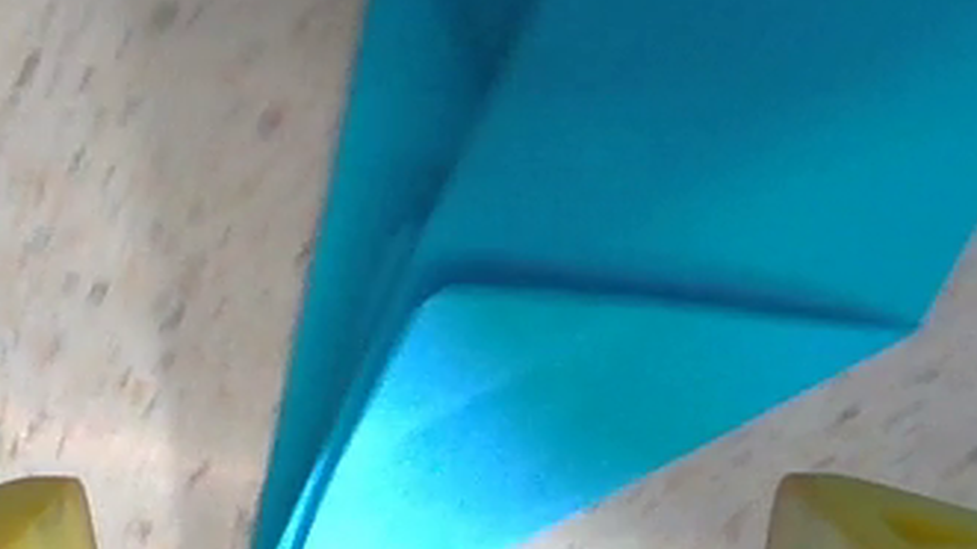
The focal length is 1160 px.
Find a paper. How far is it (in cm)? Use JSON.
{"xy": [715, 51], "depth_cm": 16.4}
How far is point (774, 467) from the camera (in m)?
0.203
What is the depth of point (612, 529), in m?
0.202
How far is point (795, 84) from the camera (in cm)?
17.0
